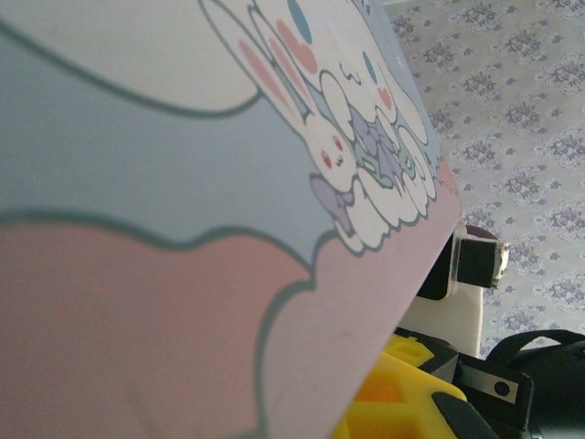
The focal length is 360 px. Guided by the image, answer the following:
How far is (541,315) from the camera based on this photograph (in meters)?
0.59

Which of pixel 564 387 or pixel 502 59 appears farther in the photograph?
pixel 502 59

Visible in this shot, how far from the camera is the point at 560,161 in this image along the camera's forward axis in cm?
57.2

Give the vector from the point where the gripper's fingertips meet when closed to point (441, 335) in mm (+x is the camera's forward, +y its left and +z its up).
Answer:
(96, -75, -26)

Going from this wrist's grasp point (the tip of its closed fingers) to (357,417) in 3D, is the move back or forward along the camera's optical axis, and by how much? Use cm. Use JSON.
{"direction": "back", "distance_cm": 3.6}

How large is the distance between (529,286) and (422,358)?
1.855 ft

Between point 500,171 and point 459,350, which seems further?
point 500,171

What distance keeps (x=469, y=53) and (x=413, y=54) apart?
0.302ft

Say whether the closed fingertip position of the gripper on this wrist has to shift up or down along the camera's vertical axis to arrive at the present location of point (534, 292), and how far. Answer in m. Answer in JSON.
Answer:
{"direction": "down", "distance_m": 0.085}

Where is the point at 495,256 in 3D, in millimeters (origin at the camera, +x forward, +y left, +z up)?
(176, -99, -18)

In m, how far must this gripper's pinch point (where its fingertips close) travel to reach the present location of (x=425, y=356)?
0.08

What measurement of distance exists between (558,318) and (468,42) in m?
0.49

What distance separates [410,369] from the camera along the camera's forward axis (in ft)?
0.23

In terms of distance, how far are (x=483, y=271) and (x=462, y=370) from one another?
5.0cm

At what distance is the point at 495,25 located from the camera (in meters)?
0.59

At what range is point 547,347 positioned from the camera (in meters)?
0.21

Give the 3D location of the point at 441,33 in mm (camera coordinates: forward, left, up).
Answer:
(623, -253, 327)

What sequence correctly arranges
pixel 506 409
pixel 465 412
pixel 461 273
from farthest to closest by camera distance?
pixel 461 273, pixel 506 409, pixel 465 412

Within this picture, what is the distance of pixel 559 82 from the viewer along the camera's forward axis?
569mm

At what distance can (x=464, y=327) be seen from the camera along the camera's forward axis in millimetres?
185

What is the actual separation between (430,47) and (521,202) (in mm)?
311

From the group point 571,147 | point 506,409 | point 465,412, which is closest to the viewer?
point 465,412

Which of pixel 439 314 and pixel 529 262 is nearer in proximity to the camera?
pixel 439 314

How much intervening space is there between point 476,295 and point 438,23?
602mm

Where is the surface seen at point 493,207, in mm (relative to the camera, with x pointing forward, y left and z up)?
(606, -334, 22)

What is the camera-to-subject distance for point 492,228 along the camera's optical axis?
0.61 metres

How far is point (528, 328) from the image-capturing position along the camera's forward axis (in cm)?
59.4
